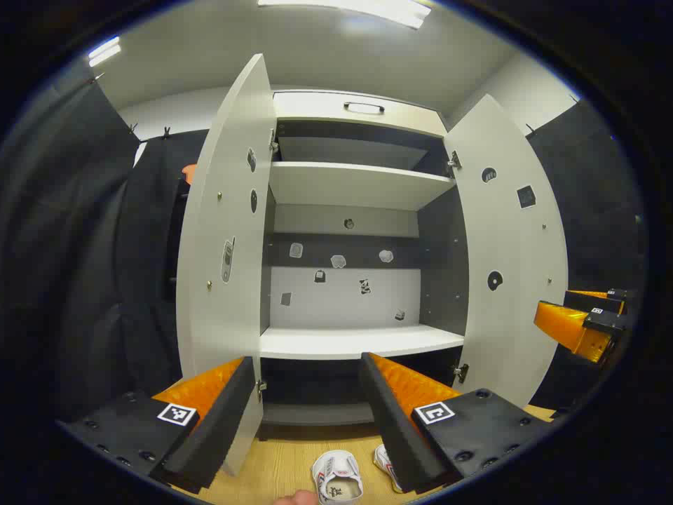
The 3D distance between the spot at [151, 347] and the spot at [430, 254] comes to 1.153 m.
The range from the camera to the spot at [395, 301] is 0.700 m.
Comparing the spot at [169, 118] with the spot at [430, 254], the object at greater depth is the spot at [169, 118].
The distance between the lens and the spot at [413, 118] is 0.471 m.
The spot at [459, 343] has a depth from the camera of 0.441 m.
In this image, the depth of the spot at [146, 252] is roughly 0.677 m.
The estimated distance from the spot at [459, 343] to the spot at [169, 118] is 1.723 m.
